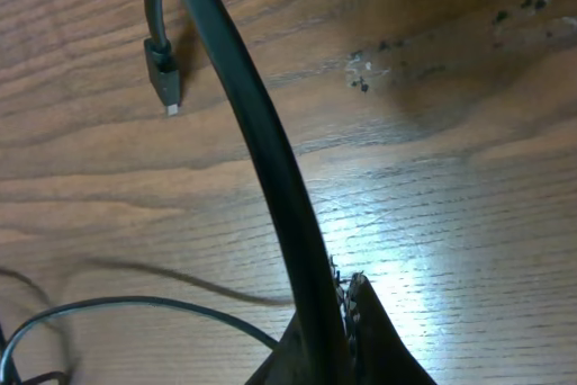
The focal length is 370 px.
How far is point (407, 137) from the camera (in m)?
0.148
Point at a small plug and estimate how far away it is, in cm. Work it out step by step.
Position in the image: (163, 73)
Edge pixels: (159, 49), (172, 115)
Apparent span = sqrt((172 - 159)^2 + (115 - 49)^2) = 67 px
True span: about 2.9 cm
Depth = focal length * true span / apparent span = 370 * 2.9 / 67 = 16.0 cm
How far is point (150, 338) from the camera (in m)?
0.219
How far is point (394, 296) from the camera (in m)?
0.172
